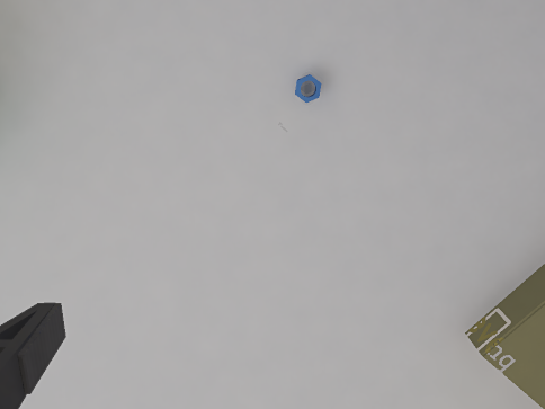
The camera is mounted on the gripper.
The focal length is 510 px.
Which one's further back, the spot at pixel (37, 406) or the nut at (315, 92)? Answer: spot at pixel (37, 406)
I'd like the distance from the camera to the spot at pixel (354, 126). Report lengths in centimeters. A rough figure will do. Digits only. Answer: 22
